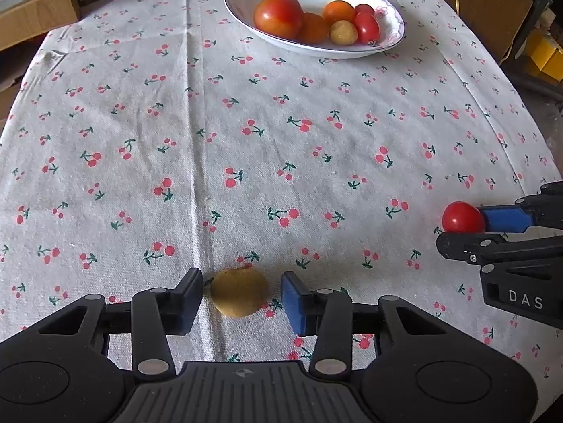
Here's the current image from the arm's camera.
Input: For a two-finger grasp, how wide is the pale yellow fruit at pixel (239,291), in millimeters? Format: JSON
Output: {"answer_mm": 29}
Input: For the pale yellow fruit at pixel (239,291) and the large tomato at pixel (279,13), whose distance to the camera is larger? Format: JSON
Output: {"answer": "large tomato"}
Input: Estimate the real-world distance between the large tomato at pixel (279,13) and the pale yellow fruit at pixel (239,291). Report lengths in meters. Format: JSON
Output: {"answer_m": 0.209}
